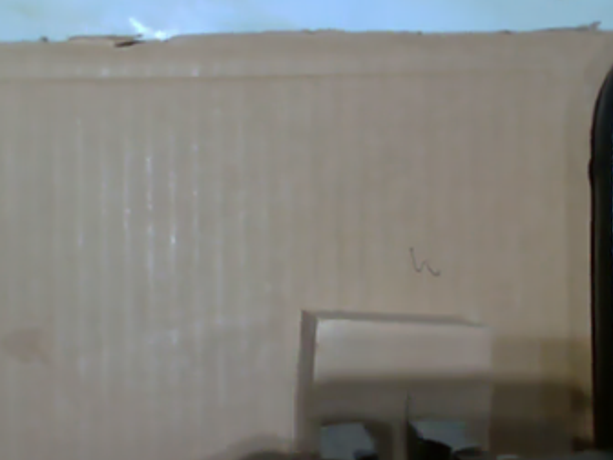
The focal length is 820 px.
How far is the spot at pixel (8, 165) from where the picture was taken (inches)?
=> 11.0 inches
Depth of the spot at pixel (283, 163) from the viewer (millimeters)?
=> 287 millimeters
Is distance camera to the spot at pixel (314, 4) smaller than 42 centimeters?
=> yes
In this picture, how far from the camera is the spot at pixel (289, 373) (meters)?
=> 0.282 meters
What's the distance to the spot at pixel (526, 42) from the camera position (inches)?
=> 11.7 inches
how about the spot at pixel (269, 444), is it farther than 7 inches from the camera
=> yes
